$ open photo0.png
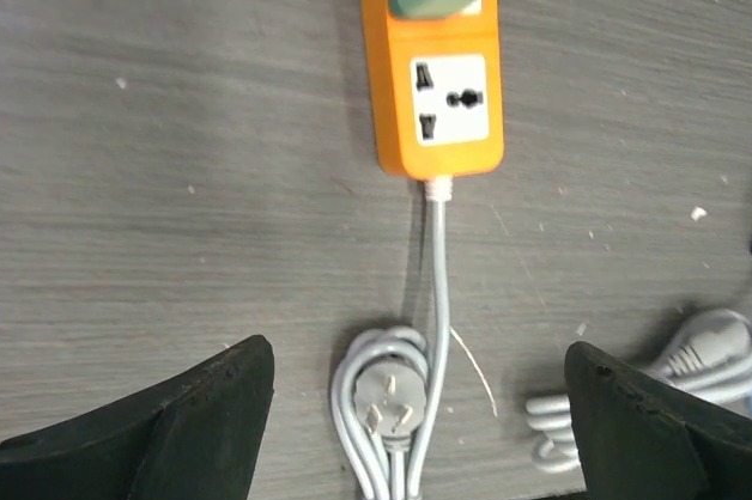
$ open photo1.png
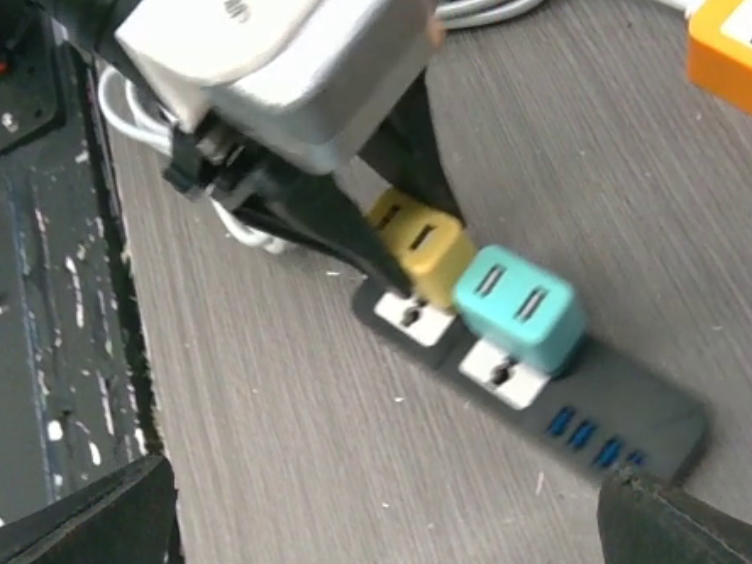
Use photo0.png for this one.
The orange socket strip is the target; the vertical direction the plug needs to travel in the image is up.
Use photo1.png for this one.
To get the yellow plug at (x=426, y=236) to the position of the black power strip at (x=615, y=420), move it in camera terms 7.7 centimeters right, 7.1 centimeters down and 1.6 centimeters forward.
